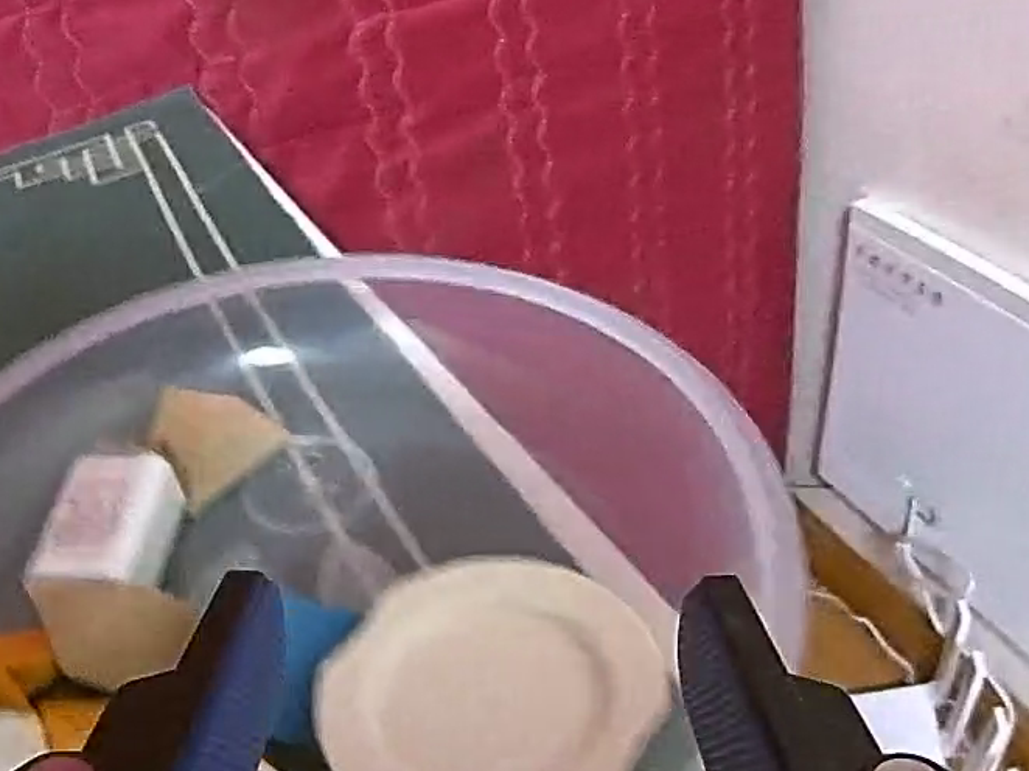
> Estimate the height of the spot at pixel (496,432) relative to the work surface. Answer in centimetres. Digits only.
0.0
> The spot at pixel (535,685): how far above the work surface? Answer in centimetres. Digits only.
2.2
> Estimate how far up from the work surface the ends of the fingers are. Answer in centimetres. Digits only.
7.0
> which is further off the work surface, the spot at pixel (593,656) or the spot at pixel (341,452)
spot at pixel (593,656)
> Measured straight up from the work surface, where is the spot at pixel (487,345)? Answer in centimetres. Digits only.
1.7
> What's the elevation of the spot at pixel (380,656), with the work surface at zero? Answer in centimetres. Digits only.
2.4
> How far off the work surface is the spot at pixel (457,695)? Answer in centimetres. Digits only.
2.1
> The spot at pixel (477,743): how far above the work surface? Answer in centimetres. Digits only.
2.1
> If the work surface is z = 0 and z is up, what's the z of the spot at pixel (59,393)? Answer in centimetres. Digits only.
2.5
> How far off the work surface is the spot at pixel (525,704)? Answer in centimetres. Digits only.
2.1
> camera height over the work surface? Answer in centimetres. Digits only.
17.3
